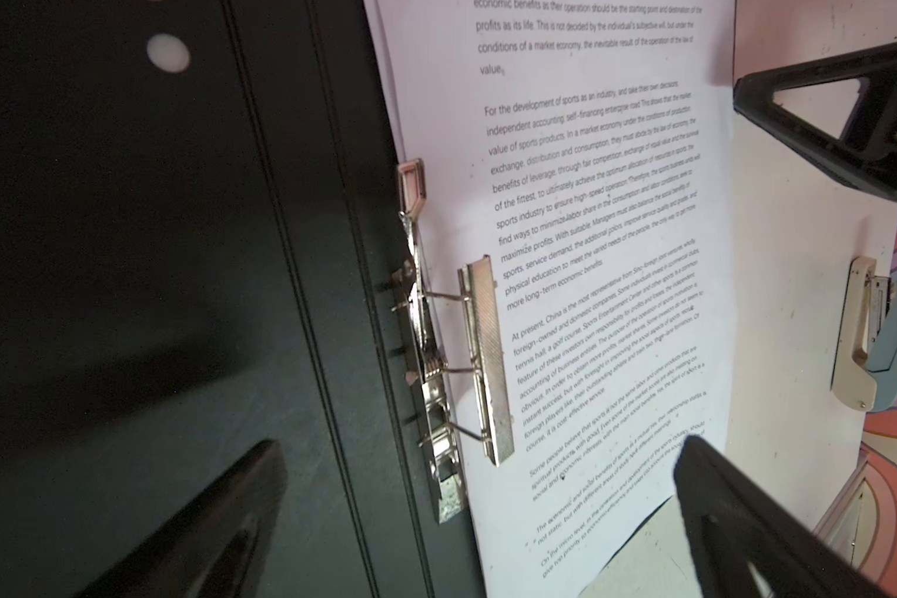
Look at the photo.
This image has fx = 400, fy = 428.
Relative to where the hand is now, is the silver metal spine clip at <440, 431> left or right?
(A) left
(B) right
(A)

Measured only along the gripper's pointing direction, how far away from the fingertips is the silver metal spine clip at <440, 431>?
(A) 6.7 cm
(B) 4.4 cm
(B)

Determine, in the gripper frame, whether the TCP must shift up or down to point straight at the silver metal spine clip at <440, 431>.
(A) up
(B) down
(B)

